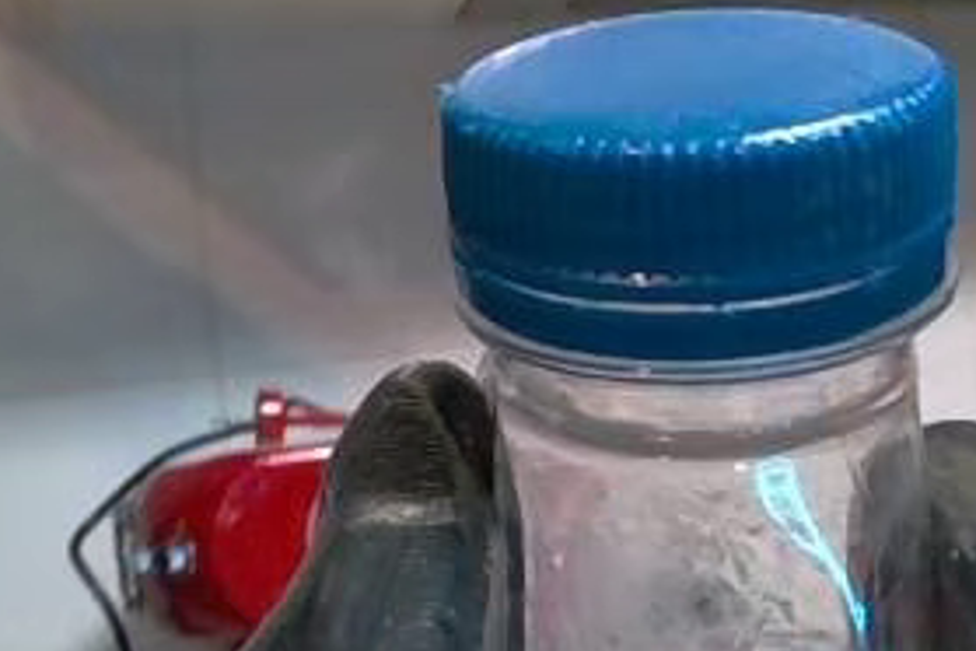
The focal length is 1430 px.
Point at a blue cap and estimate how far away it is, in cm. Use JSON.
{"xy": [697, 180], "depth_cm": 7.0}
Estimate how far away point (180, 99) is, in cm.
90.0
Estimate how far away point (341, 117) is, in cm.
93.0
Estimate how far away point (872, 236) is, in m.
0.073
